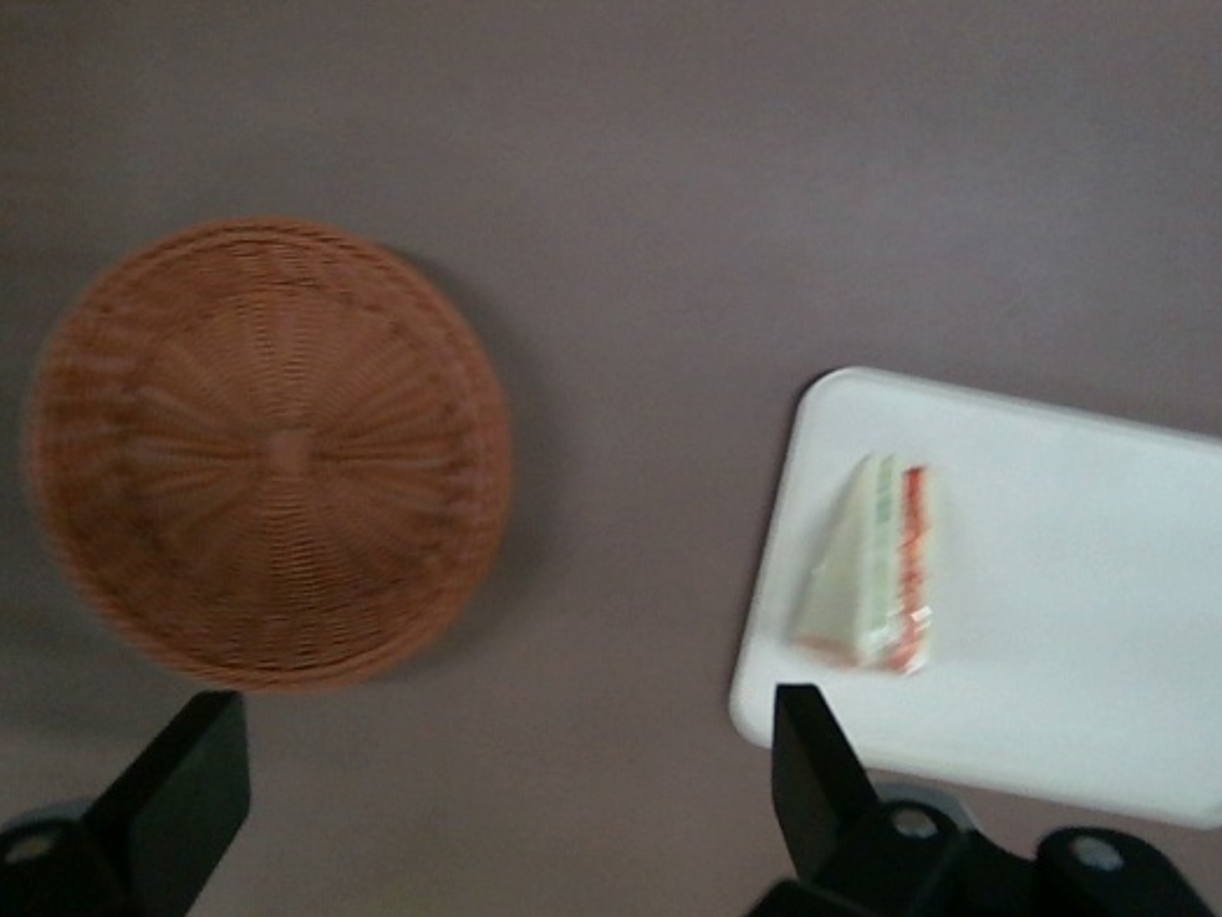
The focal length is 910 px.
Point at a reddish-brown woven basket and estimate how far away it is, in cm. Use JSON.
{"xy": [271, 439], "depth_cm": 59.1}
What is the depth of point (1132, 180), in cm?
58.5
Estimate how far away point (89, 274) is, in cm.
59.0
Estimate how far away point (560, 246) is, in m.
0.589
